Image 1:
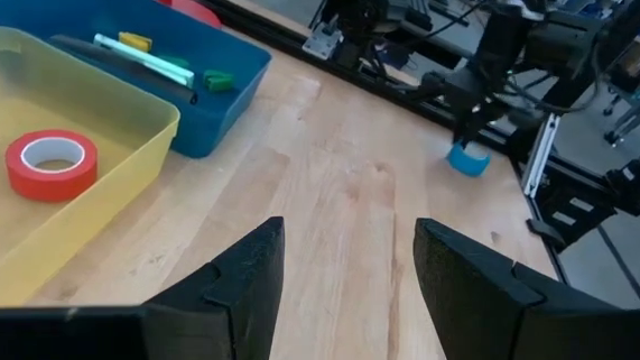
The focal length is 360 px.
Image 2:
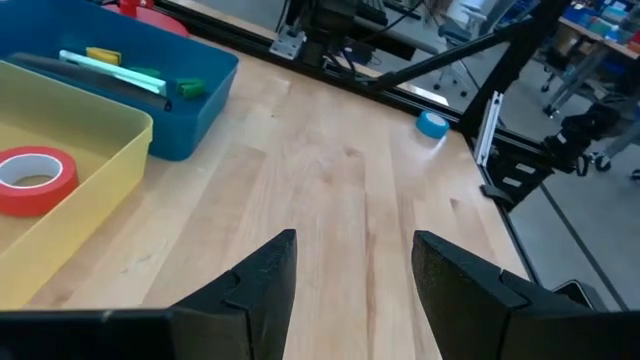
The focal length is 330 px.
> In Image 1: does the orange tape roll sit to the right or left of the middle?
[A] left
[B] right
A
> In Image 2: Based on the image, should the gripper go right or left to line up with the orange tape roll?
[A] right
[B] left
B
